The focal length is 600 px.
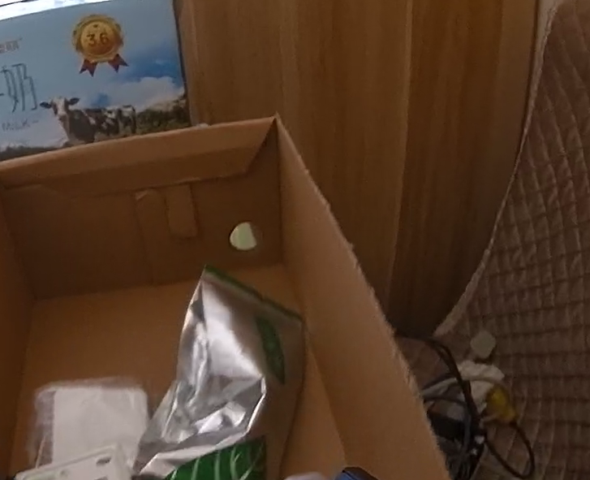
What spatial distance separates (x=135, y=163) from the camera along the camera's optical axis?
41.2cm

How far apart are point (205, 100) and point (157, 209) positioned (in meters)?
0.316

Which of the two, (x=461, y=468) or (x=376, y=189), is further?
(x=376, y=189)

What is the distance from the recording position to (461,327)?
89.6 centimetres

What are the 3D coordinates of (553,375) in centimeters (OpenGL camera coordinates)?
(33.3, -15.6, -70.9)

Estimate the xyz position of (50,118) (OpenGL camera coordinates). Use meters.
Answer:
(-0.229, 0.122, -0.545)

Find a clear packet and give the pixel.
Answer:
(91, 409)

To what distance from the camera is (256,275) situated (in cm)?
48.0

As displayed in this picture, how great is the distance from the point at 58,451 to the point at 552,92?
0.661 meters

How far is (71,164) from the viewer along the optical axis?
401mm

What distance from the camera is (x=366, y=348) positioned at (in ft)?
0.911

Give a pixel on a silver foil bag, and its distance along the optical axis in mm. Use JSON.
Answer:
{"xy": [215, 386], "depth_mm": 335}

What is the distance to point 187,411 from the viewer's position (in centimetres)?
32.8

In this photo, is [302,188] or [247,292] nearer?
[302,188]

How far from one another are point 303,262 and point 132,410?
0.152 metres

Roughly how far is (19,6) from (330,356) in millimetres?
431

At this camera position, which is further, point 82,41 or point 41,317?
point 82,41

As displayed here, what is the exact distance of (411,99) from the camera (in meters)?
0.792

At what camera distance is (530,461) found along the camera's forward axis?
2.321 feet
